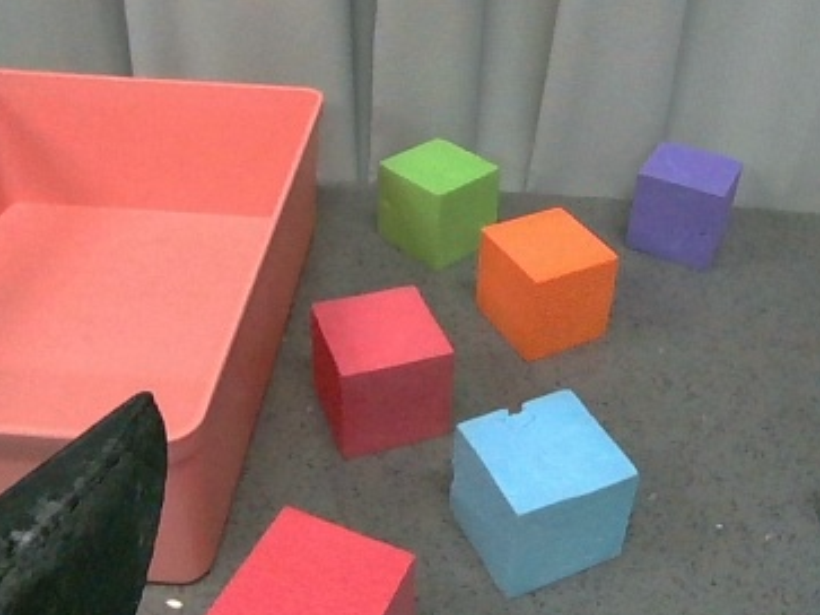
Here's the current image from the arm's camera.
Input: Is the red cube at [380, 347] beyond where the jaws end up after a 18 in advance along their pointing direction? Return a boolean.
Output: False
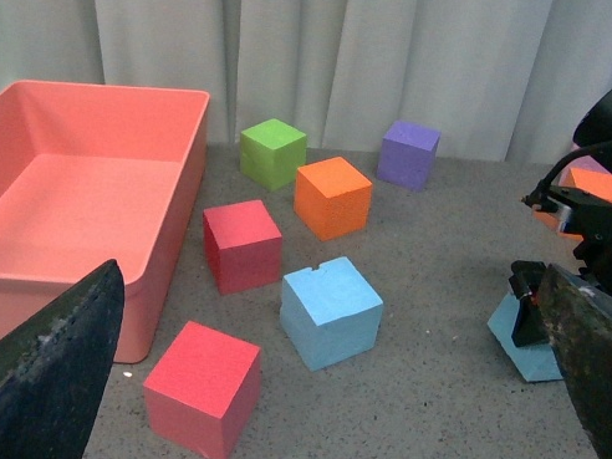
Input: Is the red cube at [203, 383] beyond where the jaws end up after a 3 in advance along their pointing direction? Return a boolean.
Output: True
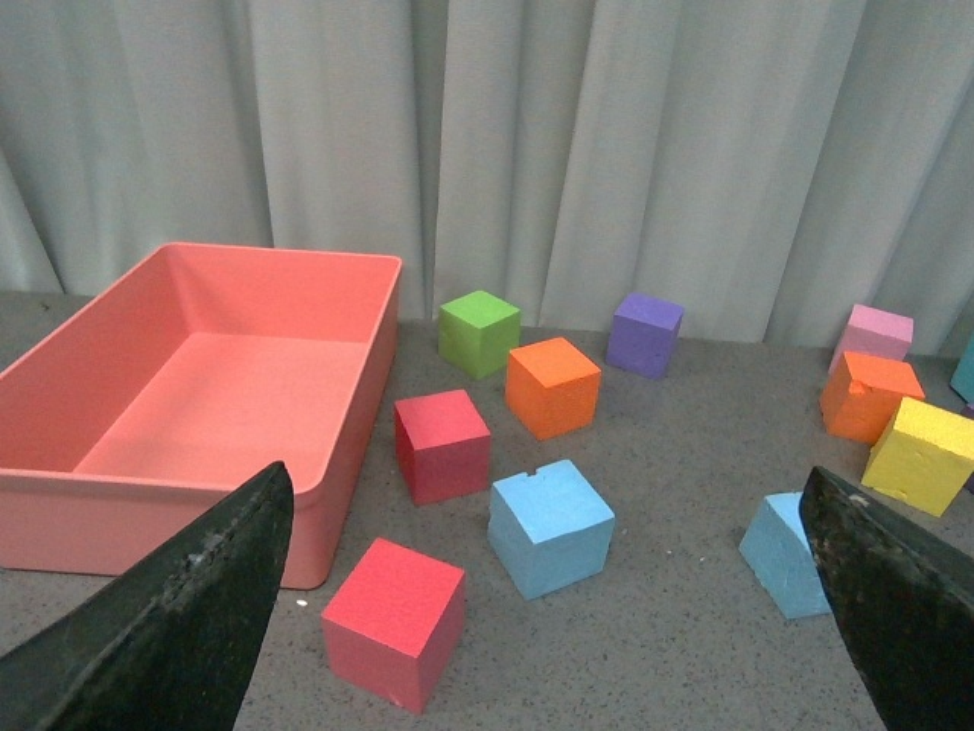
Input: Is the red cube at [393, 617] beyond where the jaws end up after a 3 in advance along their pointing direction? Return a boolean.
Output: True
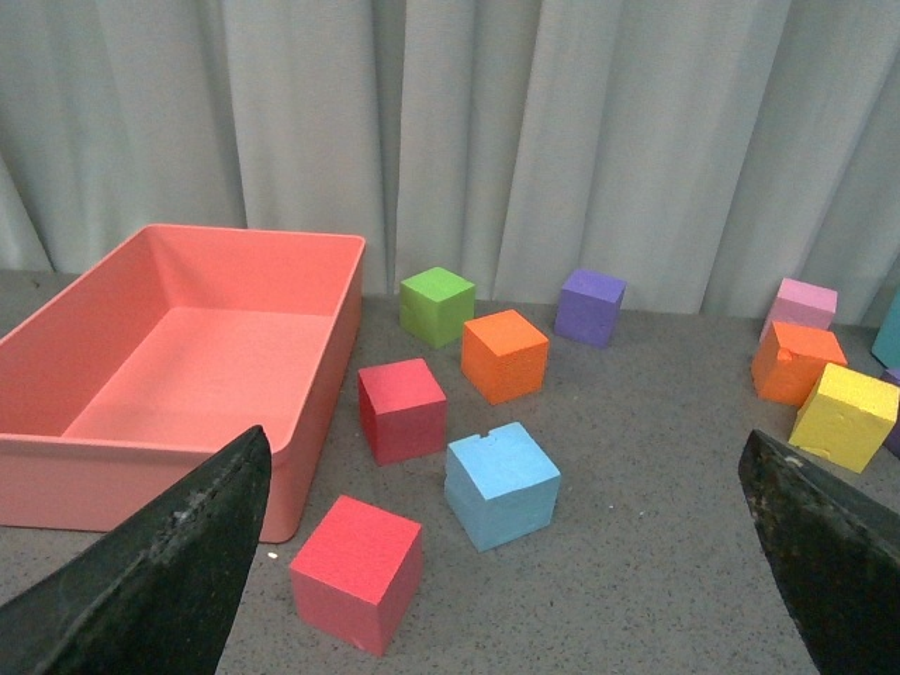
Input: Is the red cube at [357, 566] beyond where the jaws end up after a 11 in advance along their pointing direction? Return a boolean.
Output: False
